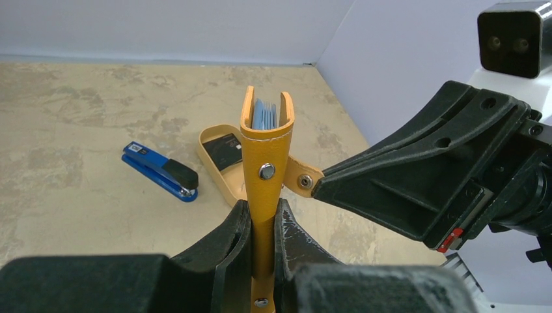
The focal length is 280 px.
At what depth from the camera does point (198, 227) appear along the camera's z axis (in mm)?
496

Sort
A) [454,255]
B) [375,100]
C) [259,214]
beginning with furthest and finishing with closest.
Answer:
[375,100], [454,255], [259,214]

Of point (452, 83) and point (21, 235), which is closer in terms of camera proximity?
point (452, 83)

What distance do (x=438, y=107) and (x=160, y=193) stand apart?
46.3 cm

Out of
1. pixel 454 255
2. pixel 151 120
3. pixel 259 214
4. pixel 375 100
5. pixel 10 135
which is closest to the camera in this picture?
pixel 259 214

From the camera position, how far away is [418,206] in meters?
0.18

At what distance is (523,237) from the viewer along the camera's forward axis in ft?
1.99

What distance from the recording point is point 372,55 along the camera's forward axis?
82.5 centimetres

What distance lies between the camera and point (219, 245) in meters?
0.08

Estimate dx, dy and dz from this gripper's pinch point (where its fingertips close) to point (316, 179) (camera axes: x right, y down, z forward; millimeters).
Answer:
(30, -13, 22)

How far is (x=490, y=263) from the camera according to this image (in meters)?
0.67

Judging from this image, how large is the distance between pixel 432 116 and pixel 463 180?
1.75 inches

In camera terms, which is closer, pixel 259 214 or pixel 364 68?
pixel 259 214

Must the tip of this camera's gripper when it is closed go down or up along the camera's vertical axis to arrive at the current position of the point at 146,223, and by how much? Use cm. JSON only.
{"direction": "down", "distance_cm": 8.2}

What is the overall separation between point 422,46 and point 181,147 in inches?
25.06

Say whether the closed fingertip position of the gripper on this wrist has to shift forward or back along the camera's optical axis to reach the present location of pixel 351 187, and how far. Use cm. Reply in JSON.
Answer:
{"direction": "forward", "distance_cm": 2.2}

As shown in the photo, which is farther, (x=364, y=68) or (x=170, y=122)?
(x=364, y=68)

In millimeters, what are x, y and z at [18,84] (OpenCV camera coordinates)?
(-482, -138, 510)

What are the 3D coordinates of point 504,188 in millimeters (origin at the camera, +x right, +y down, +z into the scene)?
(129, 17, 159)

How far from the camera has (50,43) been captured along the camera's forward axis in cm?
57.1

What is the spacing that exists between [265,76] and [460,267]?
2.395ft

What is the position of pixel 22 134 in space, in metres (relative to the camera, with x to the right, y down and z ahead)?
(-0.432, -0.041, 0.464)

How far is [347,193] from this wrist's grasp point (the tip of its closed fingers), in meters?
0.06

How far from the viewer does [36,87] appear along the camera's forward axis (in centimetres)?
52.2

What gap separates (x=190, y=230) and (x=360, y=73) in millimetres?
677

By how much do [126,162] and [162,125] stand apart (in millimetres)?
114

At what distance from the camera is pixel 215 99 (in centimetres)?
69.3
